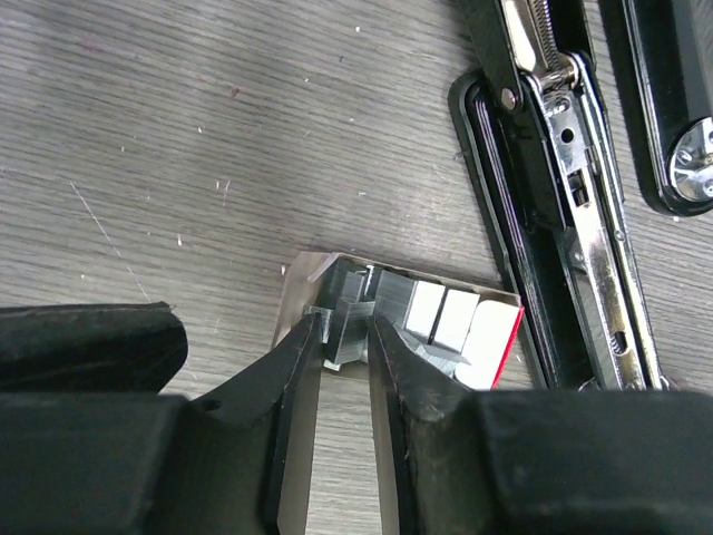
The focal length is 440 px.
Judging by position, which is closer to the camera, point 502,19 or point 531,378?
point 502,19

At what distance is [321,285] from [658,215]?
0.130 m

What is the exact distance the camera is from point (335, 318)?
0.147 m

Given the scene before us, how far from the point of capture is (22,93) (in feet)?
0.401

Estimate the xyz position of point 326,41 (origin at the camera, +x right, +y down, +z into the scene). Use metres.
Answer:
(-0.007, -0.069, 0.129)

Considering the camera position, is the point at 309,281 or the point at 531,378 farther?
the point at 531,378

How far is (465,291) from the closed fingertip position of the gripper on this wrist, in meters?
0.045

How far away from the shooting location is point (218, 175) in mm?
137

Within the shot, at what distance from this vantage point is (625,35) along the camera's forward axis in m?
0.136

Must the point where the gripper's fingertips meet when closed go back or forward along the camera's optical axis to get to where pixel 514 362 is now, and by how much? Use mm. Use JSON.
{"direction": "forward", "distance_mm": 25}

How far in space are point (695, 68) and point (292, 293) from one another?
0.147 meters

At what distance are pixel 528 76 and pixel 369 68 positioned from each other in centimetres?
4.7

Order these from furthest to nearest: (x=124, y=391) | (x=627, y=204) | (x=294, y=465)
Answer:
(x=627, y=204)
(x=294, y=465)
(x=124, y=391)

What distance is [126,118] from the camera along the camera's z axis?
0.420ft

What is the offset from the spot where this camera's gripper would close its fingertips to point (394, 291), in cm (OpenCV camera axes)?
(1.7, -1.1, 0.1)

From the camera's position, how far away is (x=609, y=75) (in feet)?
0.476

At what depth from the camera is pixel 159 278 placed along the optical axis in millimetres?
144

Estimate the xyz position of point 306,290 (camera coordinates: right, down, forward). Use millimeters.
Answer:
(-15, 6, 151)

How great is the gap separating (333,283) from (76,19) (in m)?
0.105

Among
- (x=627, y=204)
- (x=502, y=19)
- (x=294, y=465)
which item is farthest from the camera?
(x=627, y=204)

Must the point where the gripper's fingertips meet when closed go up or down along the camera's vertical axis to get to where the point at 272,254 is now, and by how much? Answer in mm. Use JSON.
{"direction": "up", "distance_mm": 24}

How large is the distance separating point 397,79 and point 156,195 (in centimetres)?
8.3

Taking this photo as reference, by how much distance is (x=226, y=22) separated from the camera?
124mm

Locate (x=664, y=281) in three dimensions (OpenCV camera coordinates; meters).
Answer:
(0.126, 0.004, 0.173)

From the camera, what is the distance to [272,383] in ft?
0.286

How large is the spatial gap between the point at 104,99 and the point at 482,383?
15.4 cm

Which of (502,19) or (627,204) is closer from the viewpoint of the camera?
(502,19)
